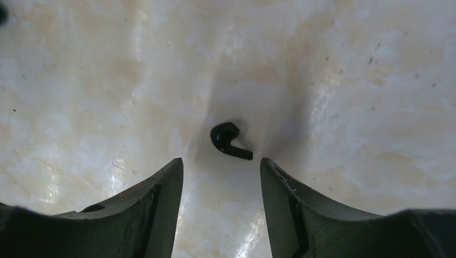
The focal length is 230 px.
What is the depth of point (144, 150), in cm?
16.7
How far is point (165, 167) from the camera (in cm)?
12.3
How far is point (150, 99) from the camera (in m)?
0.153
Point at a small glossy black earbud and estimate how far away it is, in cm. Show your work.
Location: (225, 131)
Edges: (219, 124), (237, 157)
Apparent span = √((237 - 219)² + (157 - 124)²) = 38 px
Physical span ≈ 2.4 cm
Distance from the camera = focal length × physical span / apparent span = 230 × 2.4 / 38 = 14.5 cm
